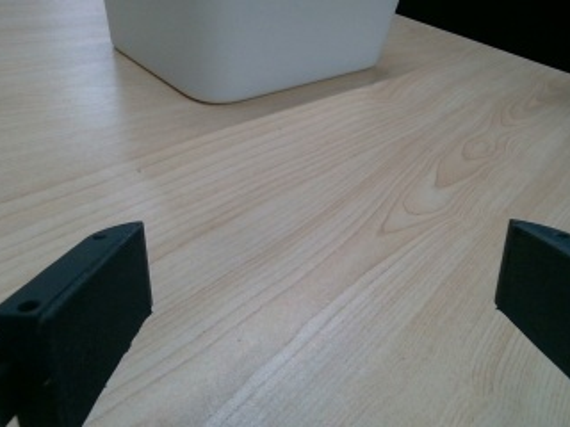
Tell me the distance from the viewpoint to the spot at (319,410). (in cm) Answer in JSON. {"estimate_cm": 13}
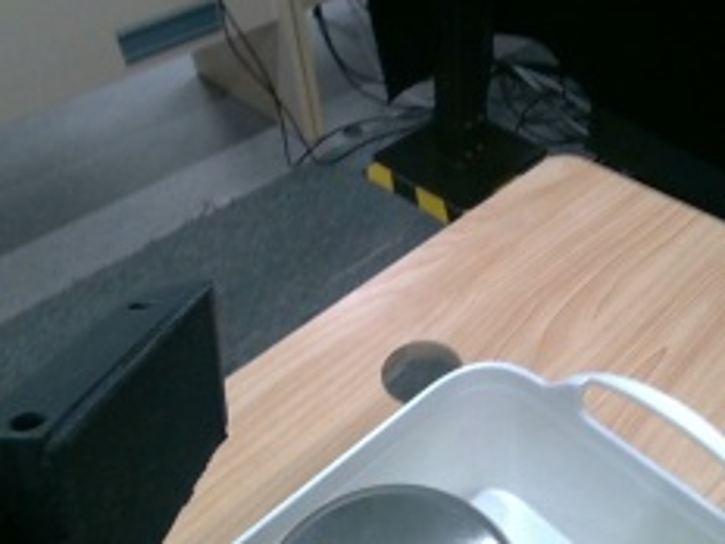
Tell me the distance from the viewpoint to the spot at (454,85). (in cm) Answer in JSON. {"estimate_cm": 146}
